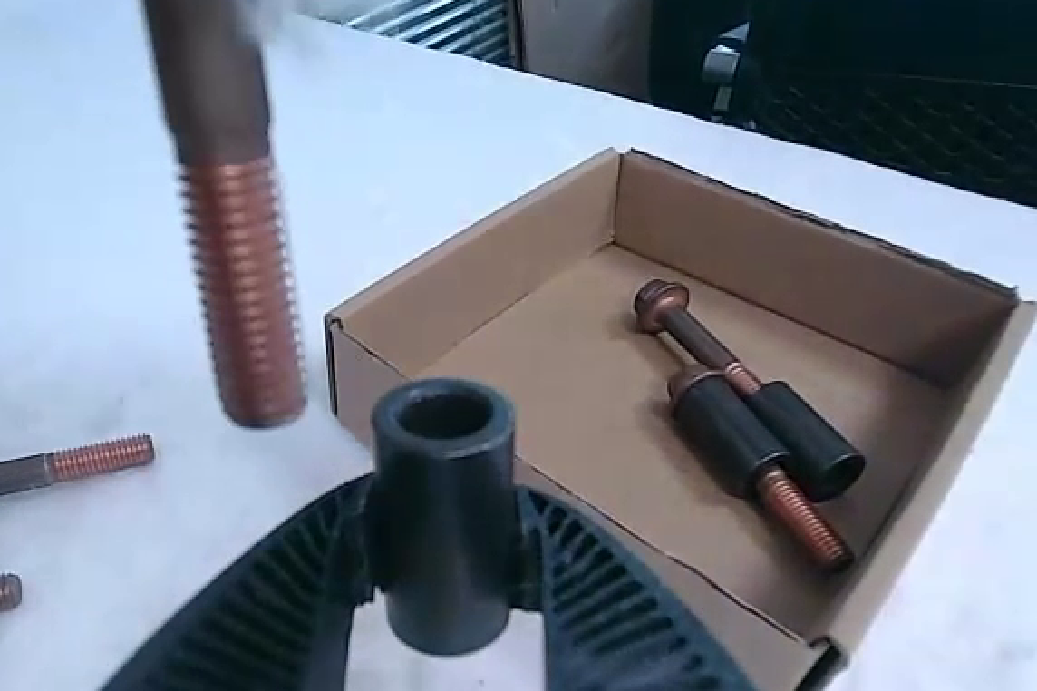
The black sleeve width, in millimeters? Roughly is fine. 22
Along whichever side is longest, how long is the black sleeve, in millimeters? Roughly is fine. 43
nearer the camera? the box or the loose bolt loose bolt
